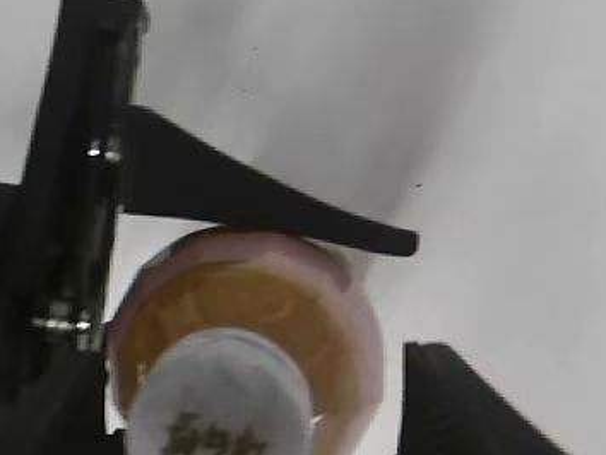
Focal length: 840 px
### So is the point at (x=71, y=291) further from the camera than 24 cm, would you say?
No.

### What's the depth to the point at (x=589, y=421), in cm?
34

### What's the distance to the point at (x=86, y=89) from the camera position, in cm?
19

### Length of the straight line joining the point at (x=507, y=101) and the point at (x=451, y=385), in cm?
25

